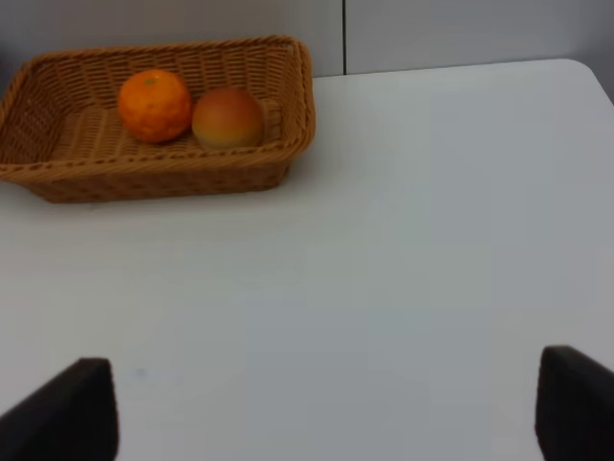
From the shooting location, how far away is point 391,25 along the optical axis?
0.636m

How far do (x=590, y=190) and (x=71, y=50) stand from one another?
53.2cm

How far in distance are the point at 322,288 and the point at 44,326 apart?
224mm

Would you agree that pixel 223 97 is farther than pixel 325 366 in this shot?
Yes

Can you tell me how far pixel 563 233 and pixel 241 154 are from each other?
0.280m

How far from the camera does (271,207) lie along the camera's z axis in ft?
1.775

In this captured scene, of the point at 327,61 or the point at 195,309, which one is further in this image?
the point at 327,61

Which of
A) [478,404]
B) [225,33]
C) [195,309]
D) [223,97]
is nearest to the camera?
[478,404]

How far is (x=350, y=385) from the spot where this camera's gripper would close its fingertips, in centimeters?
30.2

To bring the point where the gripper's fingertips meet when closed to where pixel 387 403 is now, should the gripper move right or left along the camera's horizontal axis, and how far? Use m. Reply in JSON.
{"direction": "right", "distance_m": 0.051}

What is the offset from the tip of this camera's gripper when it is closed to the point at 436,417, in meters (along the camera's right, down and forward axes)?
(0.083, 0.092, 0.271)

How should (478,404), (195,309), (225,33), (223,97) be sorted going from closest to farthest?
(478,404) → (195,309) → (223,97) → (225,33)

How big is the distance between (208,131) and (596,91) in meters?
0.415

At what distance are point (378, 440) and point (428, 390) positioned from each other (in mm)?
51

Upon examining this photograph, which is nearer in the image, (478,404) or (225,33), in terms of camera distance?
(478,404)

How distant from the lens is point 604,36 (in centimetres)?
65.6

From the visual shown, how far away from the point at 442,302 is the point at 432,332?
1.20 inches

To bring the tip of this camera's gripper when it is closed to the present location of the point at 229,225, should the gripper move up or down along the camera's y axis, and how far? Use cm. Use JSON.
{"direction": "up", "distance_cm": 3.9}

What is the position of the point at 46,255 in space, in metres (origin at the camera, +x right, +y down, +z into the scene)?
(-0.231, 0.019, 0.520)

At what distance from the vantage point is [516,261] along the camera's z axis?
476mm

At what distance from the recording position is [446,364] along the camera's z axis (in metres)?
0.417

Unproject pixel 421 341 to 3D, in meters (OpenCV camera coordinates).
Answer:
(0.086, 0.079, 0.431)

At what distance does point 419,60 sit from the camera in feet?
2.203

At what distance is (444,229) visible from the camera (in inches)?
19.92

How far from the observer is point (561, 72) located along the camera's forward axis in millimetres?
655

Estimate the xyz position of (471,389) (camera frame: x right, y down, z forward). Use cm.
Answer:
(11.5, 10.7, 40.3)

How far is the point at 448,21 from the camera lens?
63.4 centimetres
